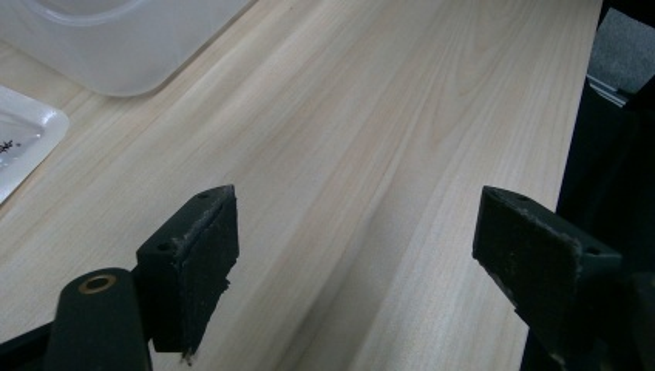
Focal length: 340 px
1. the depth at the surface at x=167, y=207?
~5.5 inches
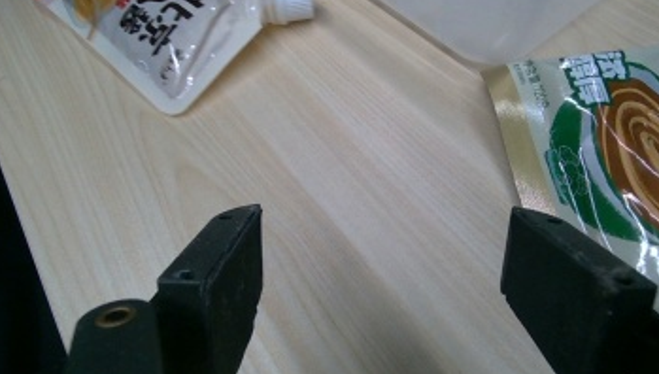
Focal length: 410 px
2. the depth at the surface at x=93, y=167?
~7.6 inches
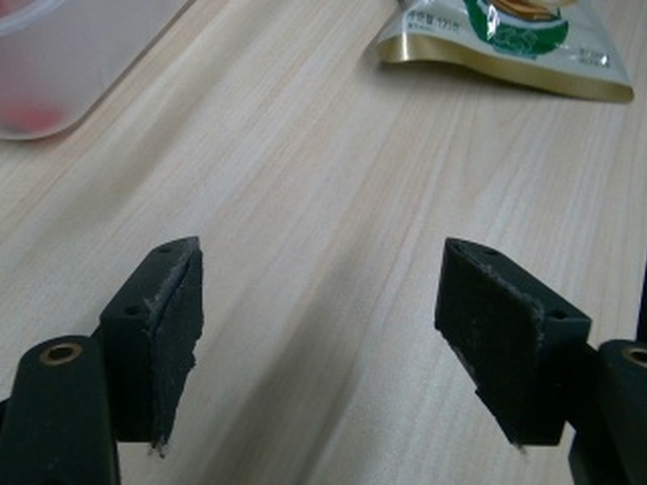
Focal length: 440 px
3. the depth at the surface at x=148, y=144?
~5.6 inches
